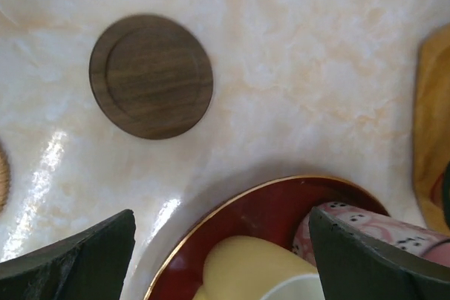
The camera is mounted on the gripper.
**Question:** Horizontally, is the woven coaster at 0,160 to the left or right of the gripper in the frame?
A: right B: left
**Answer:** B

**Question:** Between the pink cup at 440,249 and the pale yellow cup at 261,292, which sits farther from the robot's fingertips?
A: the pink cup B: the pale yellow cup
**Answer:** A

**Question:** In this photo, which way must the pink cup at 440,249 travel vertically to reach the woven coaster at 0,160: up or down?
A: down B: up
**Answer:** B

